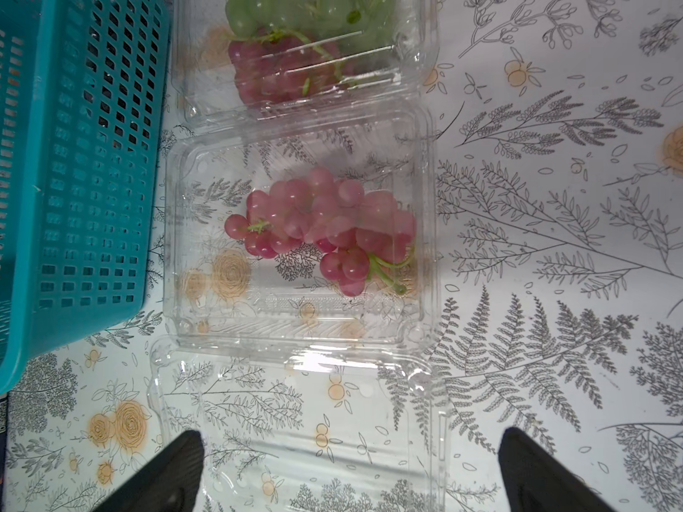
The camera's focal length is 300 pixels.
Q1. A gripper heading camera-left to come level with the lid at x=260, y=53 halts here. Which error is this, overshot or stopped short?
A1. stopped short

Q2. Which way should the camera pan to push the container at x=37, y=85 further from the centre of the view, right or left?
A2. right

Q3. Is the lid in the direction the gripper goes when it moves right in the camera image?
A3. no

